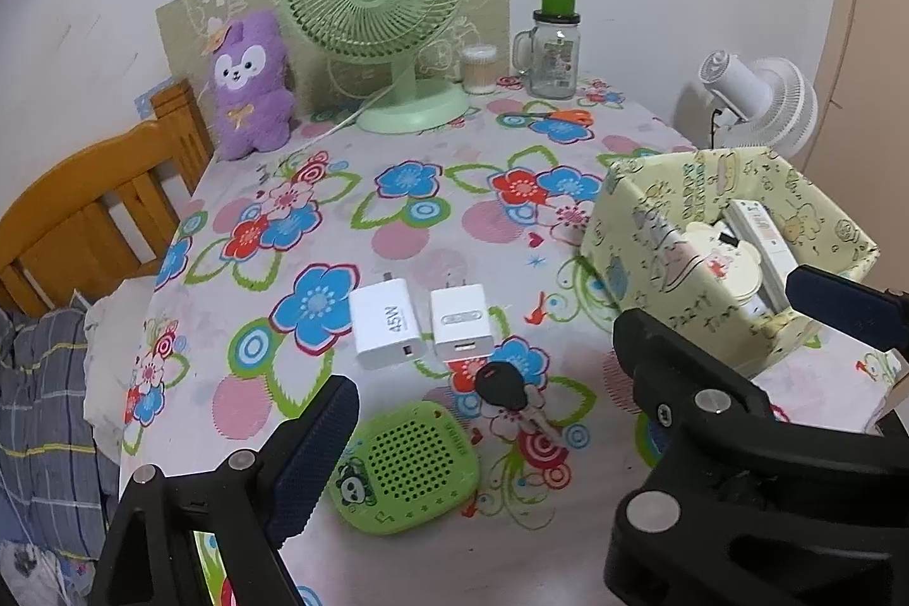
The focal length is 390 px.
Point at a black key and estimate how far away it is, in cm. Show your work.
Position in the image: (503, 383)
Edges: (474, 387), (525, 387)
Span in pixels = 525 - 474 = 51 px
Real span ≈ 3.3 cm
Distance = focal length · real span / span in pixels = 390 · 3.3 / 51 = 25.2 cm
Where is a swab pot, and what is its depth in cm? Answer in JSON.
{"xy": [481, 69], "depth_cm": 56.1}
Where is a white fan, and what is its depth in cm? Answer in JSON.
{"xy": [767, 104], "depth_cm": 63.3}
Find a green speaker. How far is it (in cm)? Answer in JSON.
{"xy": [405, 467], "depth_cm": 20.2}
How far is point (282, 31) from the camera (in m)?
0.451
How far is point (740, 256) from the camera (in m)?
0.261
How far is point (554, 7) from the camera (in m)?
0.470
